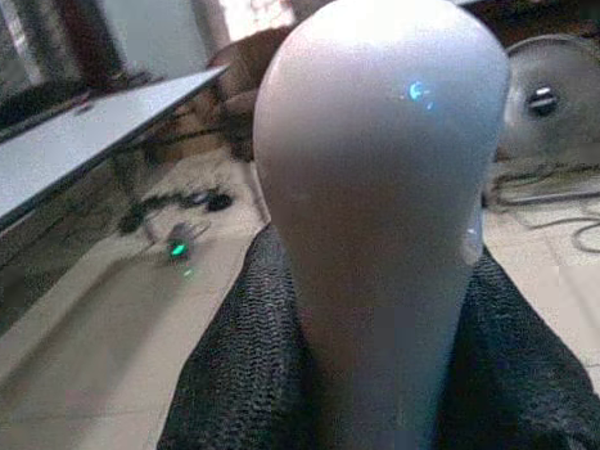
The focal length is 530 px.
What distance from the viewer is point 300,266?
0.058 metres

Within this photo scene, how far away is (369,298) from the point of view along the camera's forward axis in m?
0.056

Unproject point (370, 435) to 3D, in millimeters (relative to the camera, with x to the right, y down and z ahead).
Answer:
(9, 26, 67)

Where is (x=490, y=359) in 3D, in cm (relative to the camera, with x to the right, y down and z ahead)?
(2.2, 1.6, 6.2)

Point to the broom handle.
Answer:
(377,244)

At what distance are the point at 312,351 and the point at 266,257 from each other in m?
0.015

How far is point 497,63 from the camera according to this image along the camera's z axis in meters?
0.063

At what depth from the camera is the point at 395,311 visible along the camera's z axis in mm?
57

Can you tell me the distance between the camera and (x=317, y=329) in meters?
0.061

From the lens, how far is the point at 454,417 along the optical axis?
2.67 inches

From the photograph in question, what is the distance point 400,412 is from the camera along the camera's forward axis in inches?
2.54

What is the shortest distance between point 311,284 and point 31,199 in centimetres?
101.3

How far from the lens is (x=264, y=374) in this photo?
0.196 ft
